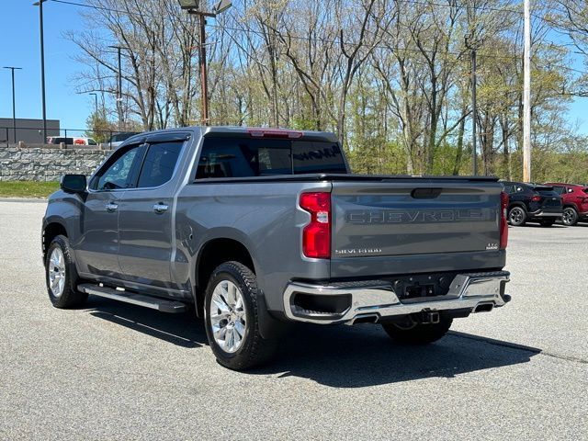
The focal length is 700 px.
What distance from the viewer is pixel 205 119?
2439cm

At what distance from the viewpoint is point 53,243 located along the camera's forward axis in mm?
8531

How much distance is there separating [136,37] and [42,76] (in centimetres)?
635

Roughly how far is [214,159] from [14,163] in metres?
37.0

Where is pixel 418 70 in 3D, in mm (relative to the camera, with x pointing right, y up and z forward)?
(7909, 9543, 44406)

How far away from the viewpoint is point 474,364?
5984 mm

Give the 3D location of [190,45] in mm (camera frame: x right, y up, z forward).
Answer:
(-6137, 10392, 41500)

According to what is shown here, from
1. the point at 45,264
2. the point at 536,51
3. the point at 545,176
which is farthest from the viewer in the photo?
the point at 545,176

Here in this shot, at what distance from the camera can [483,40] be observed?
1633 inches

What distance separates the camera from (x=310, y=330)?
7383mm

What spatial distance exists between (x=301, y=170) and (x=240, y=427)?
134 inches

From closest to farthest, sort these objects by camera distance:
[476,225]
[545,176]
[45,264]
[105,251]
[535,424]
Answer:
[535,424]
[476,225]
[105,251]
[45,264]
[545,176]

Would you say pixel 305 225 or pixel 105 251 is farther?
pixel 105 251

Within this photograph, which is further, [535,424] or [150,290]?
[150,290]

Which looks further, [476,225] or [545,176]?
[545,176]

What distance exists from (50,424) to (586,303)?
697 centimetres

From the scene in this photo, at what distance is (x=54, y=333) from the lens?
7031 mm

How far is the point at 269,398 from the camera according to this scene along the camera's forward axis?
4.99 meters

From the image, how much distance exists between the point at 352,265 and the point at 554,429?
5.59 ft

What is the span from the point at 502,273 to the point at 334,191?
1.83 m

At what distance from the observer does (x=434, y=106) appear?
45031 mm

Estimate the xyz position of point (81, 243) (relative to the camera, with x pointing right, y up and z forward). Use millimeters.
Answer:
(-2394, -253, 7867)

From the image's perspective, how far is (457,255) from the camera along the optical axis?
5660 mm
